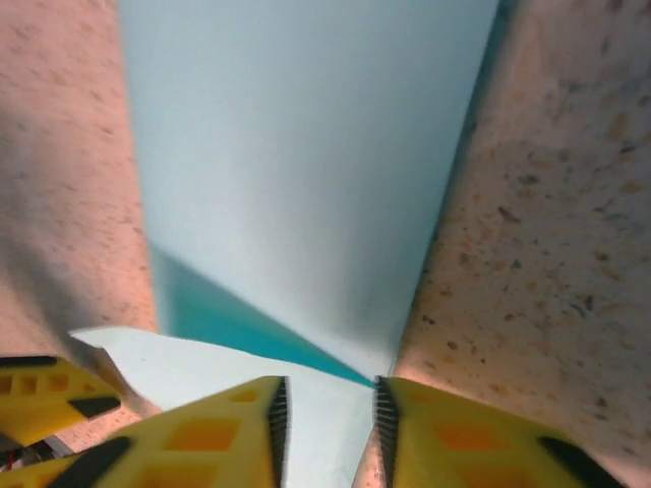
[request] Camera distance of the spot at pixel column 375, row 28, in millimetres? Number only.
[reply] 73
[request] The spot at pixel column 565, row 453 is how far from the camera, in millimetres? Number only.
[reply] 58
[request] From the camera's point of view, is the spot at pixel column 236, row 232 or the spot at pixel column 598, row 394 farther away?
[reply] spot at pixel column 236, row 232
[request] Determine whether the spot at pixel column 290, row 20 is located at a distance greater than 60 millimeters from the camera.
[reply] yes
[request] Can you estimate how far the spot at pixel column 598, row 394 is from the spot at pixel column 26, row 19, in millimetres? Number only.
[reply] 193
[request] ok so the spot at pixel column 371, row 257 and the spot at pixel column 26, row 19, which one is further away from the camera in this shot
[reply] spot at pixel column 26, row 19
